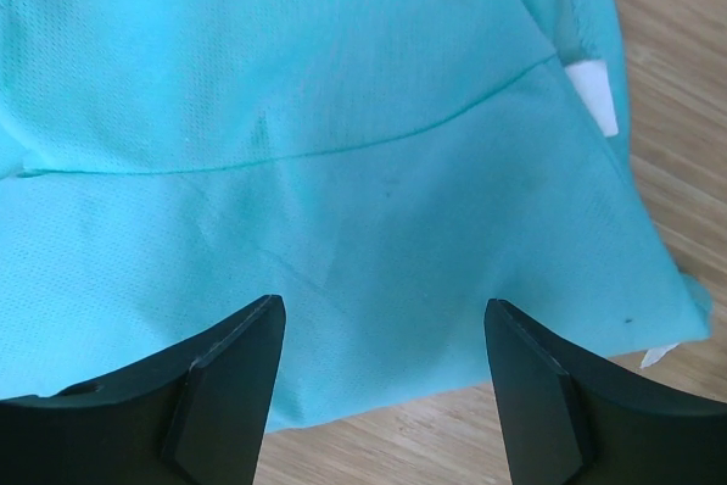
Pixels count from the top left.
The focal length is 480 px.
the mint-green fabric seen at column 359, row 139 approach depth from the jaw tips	0.052 meters.
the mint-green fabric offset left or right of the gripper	0.008 meters to the left.
